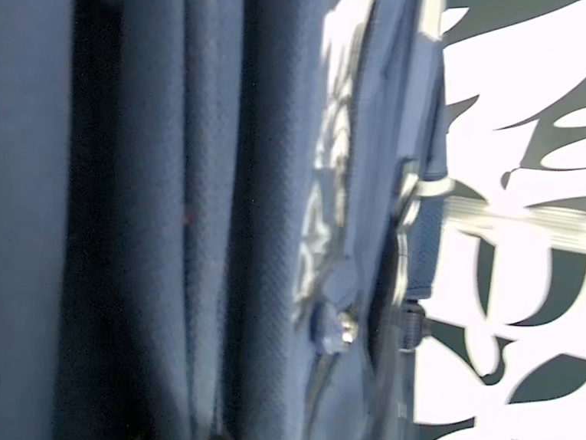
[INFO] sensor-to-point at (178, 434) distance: 0.08 m
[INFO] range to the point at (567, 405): 0.78 m
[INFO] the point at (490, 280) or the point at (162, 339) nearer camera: the point at (162, 339)
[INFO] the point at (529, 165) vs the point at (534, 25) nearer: the point at (534, 25)
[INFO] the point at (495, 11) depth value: 0.39 m
